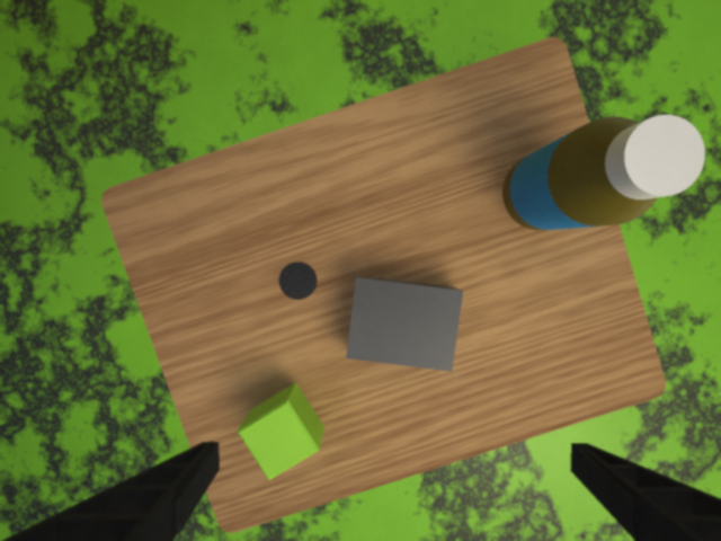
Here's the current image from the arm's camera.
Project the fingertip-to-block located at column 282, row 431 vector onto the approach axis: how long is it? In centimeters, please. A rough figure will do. 12
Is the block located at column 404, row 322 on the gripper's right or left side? right
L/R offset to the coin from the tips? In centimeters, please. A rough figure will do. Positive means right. -5
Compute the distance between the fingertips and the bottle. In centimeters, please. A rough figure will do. 14
